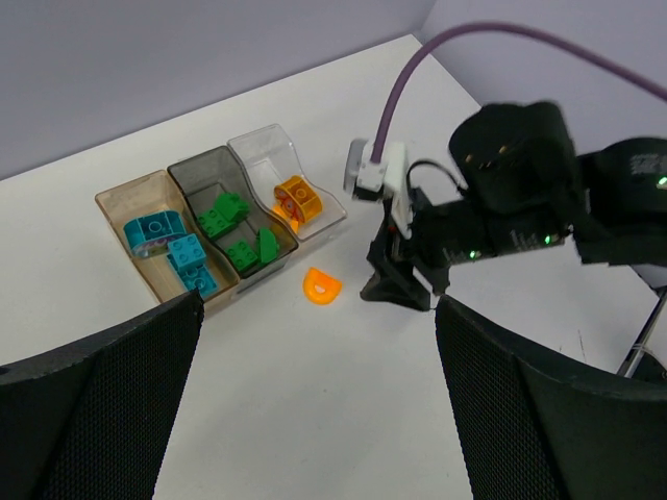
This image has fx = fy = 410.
The left/right displacement of the green lego seen at 267,245 relative to the tool tip is 0.08 m to the left.
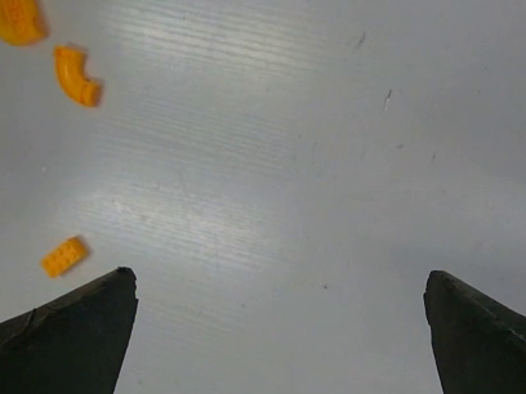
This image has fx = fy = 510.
The left/right displacement of the small orange lego seen at 72,250 relative to the tool tip is 0.15 m to the left.
